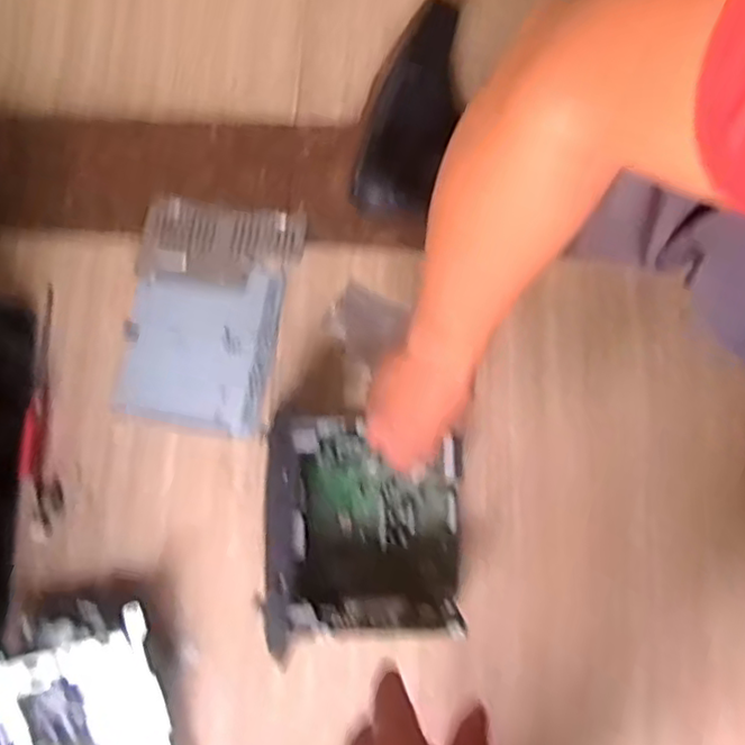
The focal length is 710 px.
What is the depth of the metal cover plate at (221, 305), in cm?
76.0
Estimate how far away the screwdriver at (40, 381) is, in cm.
73.5
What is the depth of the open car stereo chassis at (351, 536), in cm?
64.4
